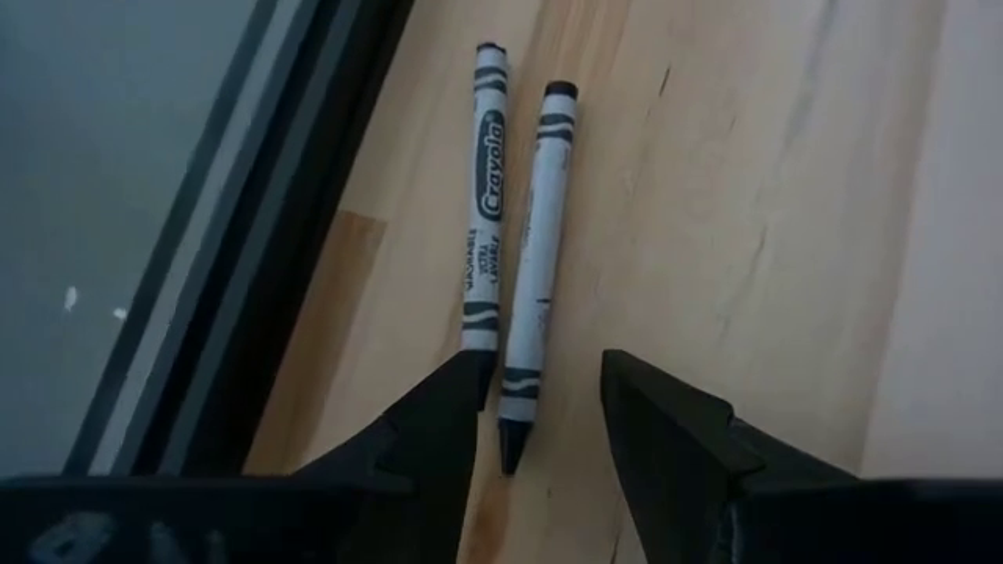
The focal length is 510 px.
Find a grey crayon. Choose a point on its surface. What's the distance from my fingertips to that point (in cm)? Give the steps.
Where the fingertips would meet: pixel (552, 375), depth ≈ 11.0 cm
Grey crayon: pixel (555, 130), depth ≈ 11.5 cm
Forward = object depth - fingertip depth = 11.5 - 11.0 = 0.5 cm
Right of the fingertips ≈ 0.1 cm
Down from the fingertips ≈ -5.4 cm
Straight-line distance = √(forward² + right² + down²) = √(0.5² + 0.1² + (-5.4)²) = 5.4 cm
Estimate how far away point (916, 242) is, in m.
0.099
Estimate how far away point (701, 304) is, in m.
0.106
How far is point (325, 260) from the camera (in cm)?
13.1
